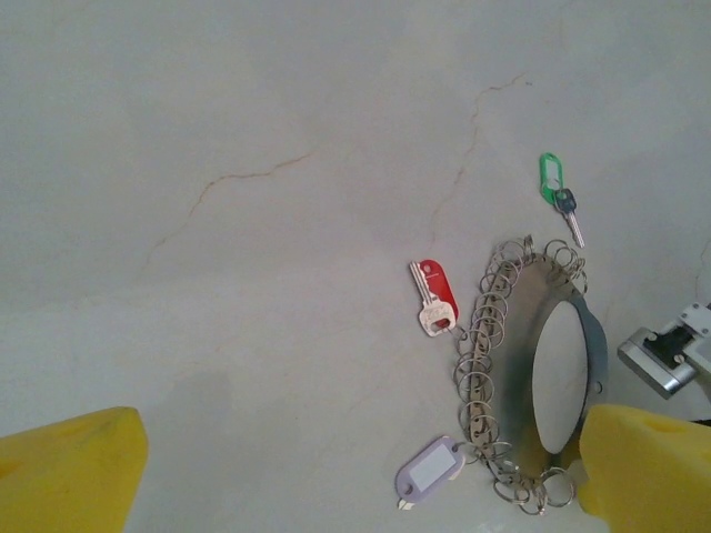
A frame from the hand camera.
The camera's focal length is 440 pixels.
**Which way should I slide the picture under the crop box to centre the key at (x=567, y=204), right or left?**
Left.

**Suppose the red tag at (x=436, y=277) was accidentally set down in the key at (x=567, y=204)'s spot. To return it, should it go right or left in this view?**
Left.

